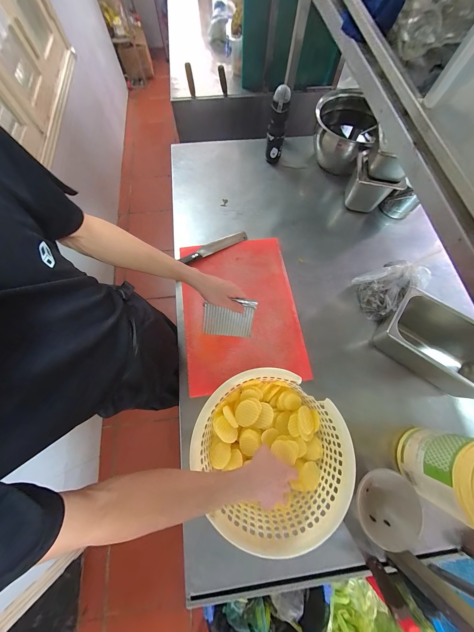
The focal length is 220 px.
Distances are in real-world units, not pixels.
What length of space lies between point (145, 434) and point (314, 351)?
1152 millimetres

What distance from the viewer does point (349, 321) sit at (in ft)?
2.611

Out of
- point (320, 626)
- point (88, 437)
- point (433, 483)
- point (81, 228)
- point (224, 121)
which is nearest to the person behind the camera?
point (81, 228)

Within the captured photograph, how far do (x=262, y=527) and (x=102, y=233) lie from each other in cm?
67.5

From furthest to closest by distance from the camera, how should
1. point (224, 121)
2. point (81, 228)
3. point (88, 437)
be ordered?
point (88, 437), point (224, 121), point (81, 228)

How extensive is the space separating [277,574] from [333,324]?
642mm

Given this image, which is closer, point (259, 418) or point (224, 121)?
point (259, 418)

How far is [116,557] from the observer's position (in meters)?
1.242

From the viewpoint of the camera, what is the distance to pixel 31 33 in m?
1.119

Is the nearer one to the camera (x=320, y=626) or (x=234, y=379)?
(x=234, y=379)

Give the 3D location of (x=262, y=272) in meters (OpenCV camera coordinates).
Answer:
(0.086, -0.148, 0.738)

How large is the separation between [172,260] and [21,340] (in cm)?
28.3

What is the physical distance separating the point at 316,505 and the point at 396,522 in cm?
20.7

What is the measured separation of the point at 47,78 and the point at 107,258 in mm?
1613

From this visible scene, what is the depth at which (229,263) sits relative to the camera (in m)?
0.743

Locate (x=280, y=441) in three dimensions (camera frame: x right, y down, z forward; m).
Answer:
(0.103, 0.297, 0.508)

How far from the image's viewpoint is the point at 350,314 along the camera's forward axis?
0.799 metres

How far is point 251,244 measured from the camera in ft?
2.512

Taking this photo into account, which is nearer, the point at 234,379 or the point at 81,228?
the point at 81,228

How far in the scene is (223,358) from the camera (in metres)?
0.634

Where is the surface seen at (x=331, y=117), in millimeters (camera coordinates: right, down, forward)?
(417, -874, 945)

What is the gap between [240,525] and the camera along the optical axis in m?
0.443

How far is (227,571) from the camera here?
19.75 inches
